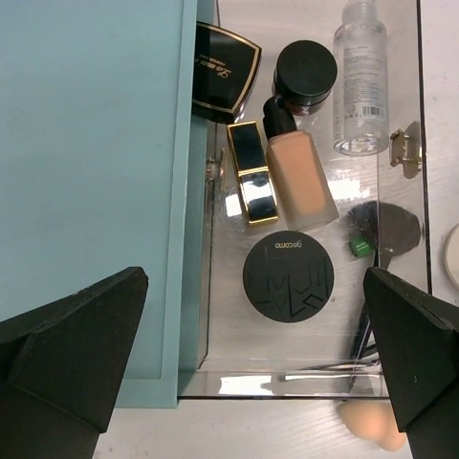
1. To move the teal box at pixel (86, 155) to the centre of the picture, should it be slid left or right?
right
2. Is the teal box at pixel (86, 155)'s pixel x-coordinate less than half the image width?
yes
